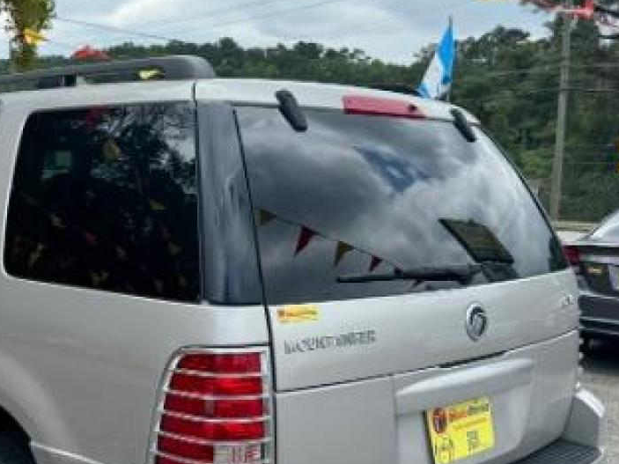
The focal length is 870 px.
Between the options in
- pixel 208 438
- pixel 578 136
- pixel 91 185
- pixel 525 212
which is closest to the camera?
pixel 208 438

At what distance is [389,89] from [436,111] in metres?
0.18

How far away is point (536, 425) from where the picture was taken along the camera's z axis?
2950 mm

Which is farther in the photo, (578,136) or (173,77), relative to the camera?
(578,136)

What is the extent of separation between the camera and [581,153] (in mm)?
48659

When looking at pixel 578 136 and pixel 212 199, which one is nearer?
pixel 212 199

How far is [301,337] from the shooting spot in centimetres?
212

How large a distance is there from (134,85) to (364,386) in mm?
1042

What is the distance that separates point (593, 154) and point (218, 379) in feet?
159

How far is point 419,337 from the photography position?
94.6 inches

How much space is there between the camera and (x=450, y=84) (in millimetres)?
11321

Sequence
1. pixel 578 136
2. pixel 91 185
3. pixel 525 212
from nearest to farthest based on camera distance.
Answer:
pixel 91 185 → pixel 525 212 → pixel 578 136

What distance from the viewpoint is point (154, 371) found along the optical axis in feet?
6.74

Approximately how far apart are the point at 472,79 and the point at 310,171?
61.1 m

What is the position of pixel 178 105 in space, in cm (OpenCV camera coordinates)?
(-35, -33, 230)

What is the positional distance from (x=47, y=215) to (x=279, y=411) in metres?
0.91

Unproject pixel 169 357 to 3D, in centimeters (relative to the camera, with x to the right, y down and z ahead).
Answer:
(-33, 30, 204)

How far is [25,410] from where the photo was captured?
2.31 meters

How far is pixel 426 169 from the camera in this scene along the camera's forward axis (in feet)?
9.03

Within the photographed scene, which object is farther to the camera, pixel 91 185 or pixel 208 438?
pixel 91 185

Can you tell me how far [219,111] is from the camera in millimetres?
2265

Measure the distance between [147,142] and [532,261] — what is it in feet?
4.59

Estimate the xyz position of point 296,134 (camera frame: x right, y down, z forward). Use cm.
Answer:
(-4, -27, 241)
